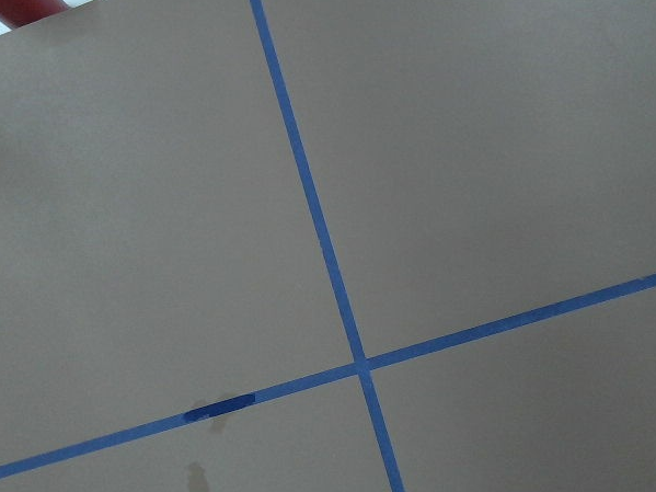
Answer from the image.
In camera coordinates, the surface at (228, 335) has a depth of 44 centimeters.
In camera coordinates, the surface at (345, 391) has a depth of 42 centimeters.
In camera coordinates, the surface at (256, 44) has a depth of 46 centimeters.
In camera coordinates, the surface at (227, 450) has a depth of 42 centimeters.
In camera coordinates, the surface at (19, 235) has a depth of 47 centimeters.
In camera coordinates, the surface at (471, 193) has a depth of 43 centimeters.
